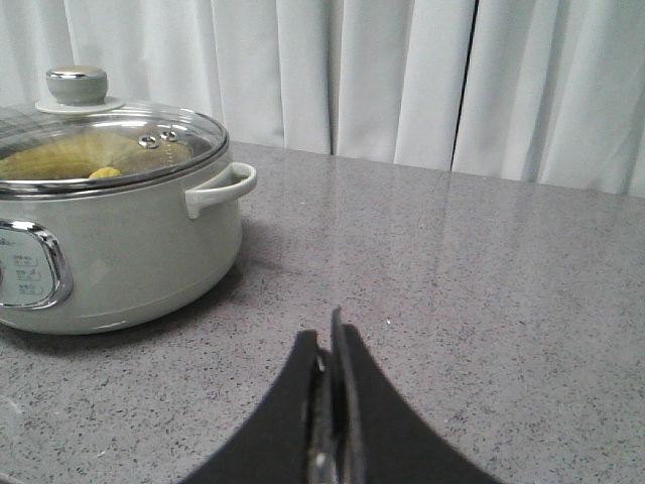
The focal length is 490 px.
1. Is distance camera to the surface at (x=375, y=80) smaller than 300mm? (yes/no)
No
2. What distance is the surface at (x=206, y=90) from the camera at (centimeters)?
87.3cm
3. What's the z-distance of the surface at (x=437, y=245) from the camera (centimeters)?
56.6cm
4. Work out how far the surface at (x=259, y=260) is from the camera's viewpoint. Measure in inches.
20.8in
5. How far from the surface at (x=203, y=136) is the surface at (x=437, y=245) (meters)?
0.284m
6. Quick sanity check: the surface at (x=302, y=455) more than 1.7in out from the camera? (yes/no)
Yes
